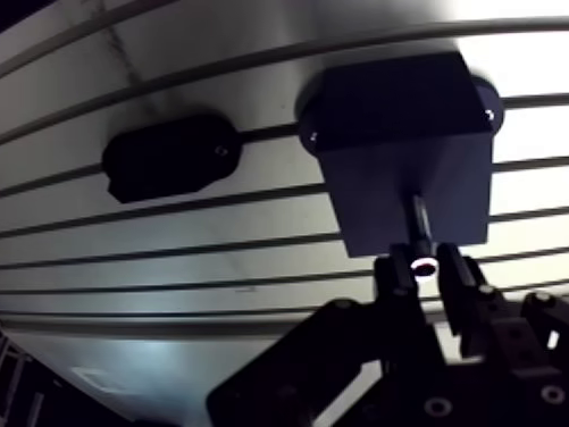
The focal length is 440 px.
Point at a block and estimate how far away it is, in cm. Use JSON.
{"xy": [395, 124], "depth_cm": 18.0}
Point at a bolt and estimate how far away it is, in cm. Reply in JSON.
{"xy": [420, 218], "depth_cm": 18.5}
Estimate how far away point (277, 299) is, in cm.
39.5
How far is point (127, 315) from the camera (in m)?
0.443
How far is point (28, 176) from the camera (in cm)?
28.6
